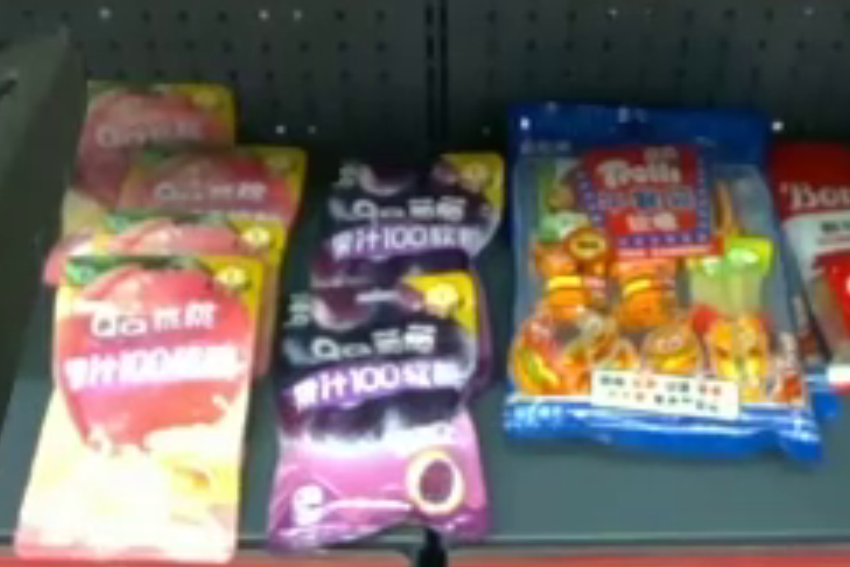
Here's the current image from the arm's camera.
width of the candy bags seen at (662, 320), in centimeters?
15.4 cm

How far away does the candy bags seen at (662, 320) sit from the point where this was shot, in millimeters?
621 mm

